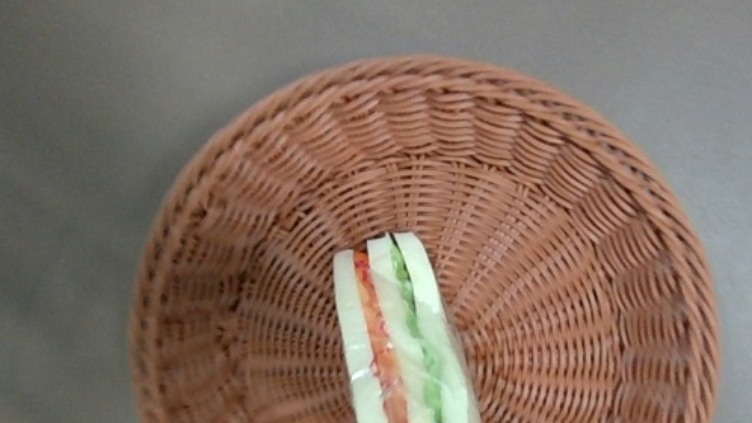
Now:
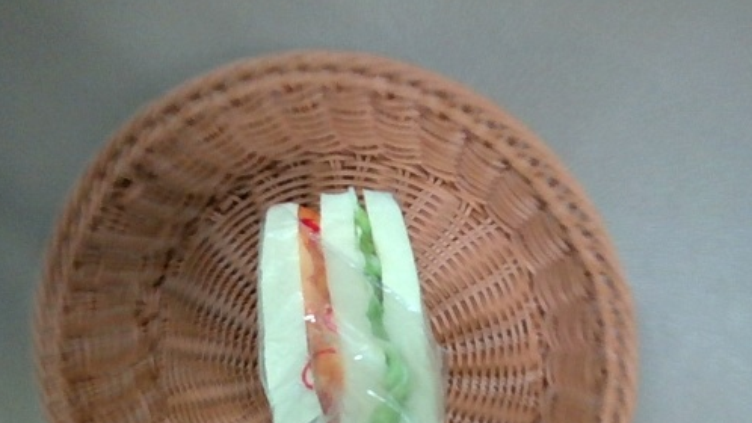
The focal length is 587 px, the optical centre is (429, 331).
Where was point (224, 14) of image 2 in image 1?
[265, 42]
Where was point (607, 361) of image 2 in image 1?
[688, 313]
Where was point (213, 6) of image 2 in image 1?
[254, 37]
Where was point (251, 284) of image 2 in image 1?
[324, 295]
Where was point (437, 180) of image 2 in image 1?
[491, 167]
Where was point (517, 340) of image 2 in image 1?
[590, 309]
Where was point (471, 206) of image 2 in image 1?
[528, 187]
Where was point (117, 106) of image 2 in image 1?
[173, 145]
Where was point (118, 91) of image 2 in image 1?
[173, 131]
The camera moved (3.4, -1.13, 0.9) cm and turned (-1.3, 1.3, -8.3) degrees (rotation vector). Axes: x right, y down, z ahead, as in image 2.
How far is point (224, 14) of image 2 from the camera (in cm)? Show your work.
Same point in image 1: (265, 42)
Lens distortion: small
With the camera's turn undone = (265, 42) rotated by (1.3, -1.3, 8.3) degrees = (294, 1)
Disparity in x = 294 - 224 = 70 px
Pixels from centre = 294 - 429 = -135 px
Depth = (focal length × move right - pixels from centre × move ahead) / disparity = (587 × 3.4 - (-135) × 0.9) / 70 = (1995.8 - (-121.5)) / 70 = 2117.3 / 70 = 30.2 cm
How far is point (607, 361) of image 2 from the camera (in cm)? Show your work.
Same point in image 1: (688, 313)
Lens distortion: small
With the camera's turn undone = (688, 313) rotated by (1.3, -1.3, 8.3) degrees = (673, 336)
Disparity in x = 673 - 607 = 66 px
Pixels from centre = 673 - 429 = 244 px
Depth = (focal length × move right - pixels from centre × move ahead) / disparity = (587 × 3.4 - 244 × 0.9) / 66 = (1995.8 - 219.6) / 66 = 1776.2 / 66 = 26.9 cm
